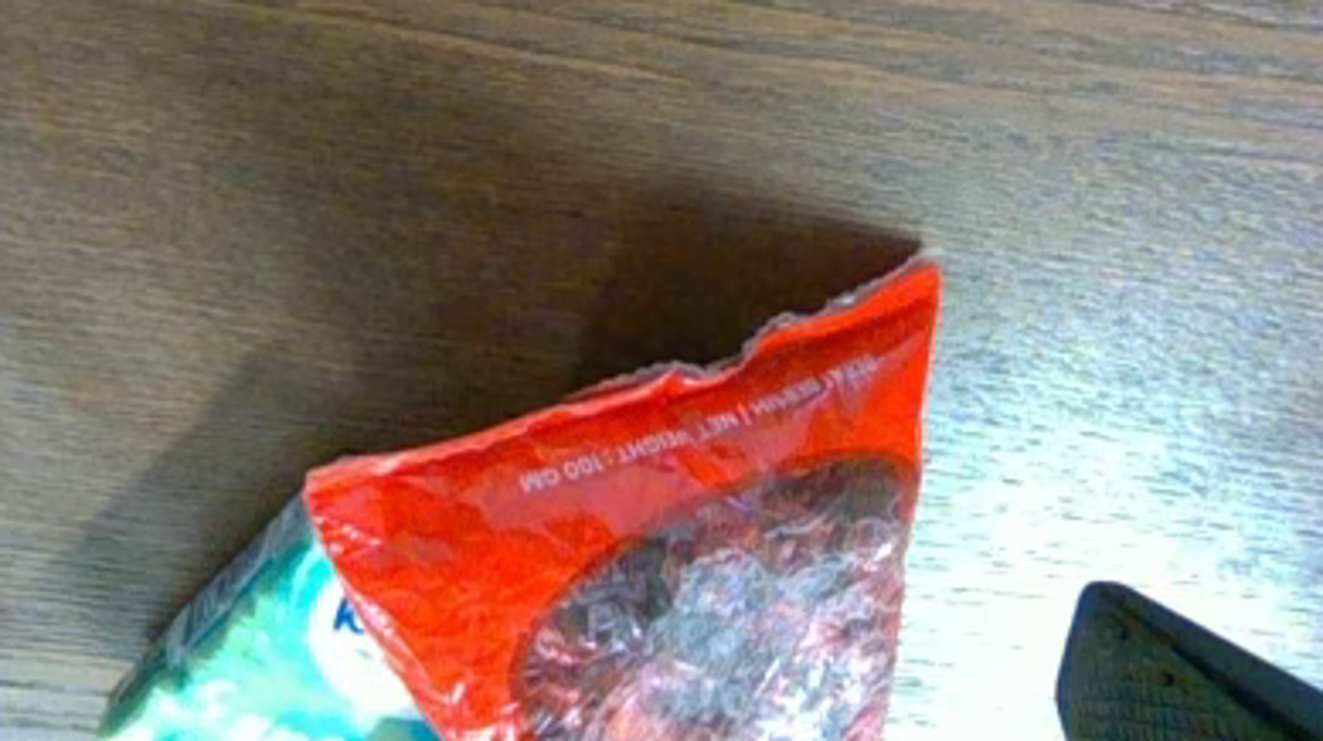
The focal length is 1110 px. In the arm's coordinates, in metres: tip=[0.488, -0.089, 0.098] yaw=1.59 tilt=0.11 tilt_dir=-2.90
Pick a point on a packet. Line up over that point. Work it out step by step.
Packet: pixel (266, 739)
Where the gripper would land: (540, 254)
Error right in the image ≈ -0.048 m
Error up in the image ≈ -0.085 m
Image right, in the arm's axes = (cos(yaw), sin(yaw)) = (cos(1.59), sin(1.59)) = (-0.019, 1.000)
Image up, in the arm's axes = (-sin(yaw), cos(yaw)) = (-1.000, -0.019)
Move = error right · image right + error up · image up = -0.048 · (-0.019, 1.000) + (-0.085) · (-1.000, -0.019) = (0.086, -0.046) m
Target = tip + move = (0.488, -0.089) + (0.086, -0.046) = (0.574, -0.135) m
Distance to move = √(0.086² + (-0.046)²) = 0.098 m
Lined up to begin with (within 0.02 m)? 0.098 ≥ 0.02, so no
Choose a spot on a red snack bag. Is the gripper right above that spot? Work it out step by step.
Red snack bag: pixel (620, 562)
Where the gripper would land: (540, 254)
Error right in the image ≈ 0.012 m
Error up in the image ≈ -0.029 m
Image right, in the arm's axes = (cos(yaw), sin(yaw)) = (cos(1.59), sin(1.59)) = (-0.019, 1.000)
Image up, in the arm's axes = (-sin(yaw), cos(yaw)) = (-1.000, -0.019)
Move = error right · image right + error up · image up = 0.012 · (-0.019, 1.000) + (-0.029) · (-1.000, -0.019) = (0.029, 0.013) m
Target = tip + move = (0.488, -0.089) + (0.029, 0.013) = (0.517, -0.076) m
Distance to move = √(0.029² + 0.013²) = 0.032 m
Lined up (within 0.02 m)? 0.032 ≥ 0.02, so no
